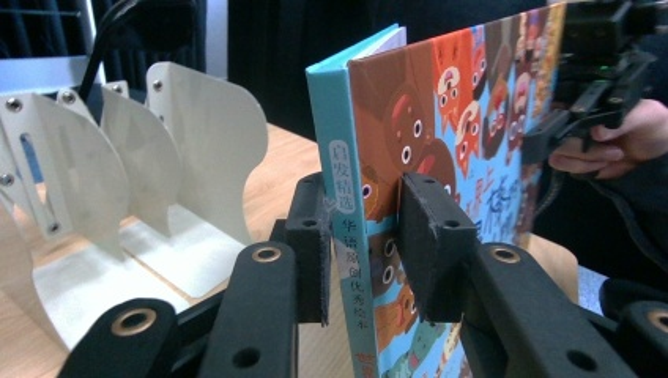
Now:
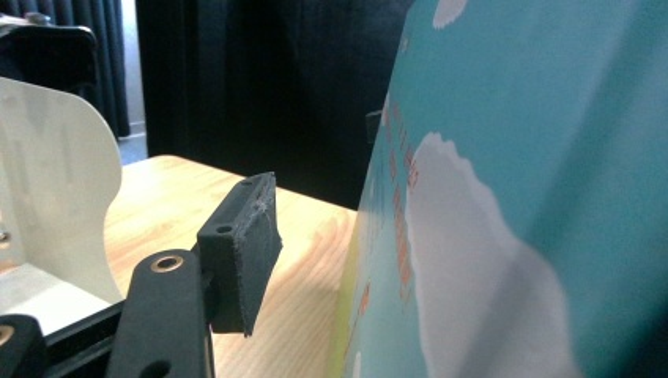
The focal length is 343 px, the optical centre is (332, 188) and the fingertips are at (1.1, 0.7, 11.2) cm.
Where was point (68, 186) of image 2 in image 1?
[206, 145]
